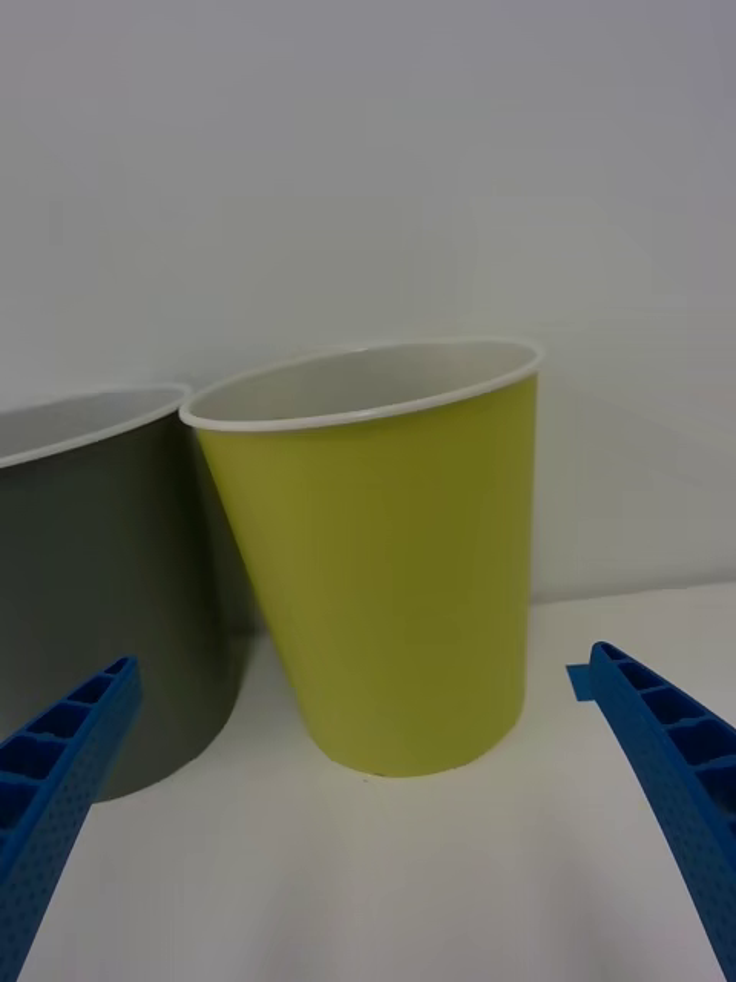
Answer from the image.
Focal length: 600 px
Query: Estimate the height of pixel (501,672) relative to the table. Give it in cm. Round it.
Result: 6
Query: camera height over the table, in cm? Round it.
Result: 29
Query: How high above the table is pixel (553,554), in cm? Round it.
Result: 5
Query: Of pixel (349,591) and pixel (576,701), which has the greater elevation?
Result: pixel (349,591)
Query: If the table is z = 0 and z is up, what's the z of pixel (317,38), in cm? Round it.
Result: 42
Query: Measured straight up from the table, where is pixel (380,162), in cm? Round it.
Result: 35
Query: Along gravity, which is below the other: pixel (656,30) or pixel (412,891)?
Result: pixel (412,891)
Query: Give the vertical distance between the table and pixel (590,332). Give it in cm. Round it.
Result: 22
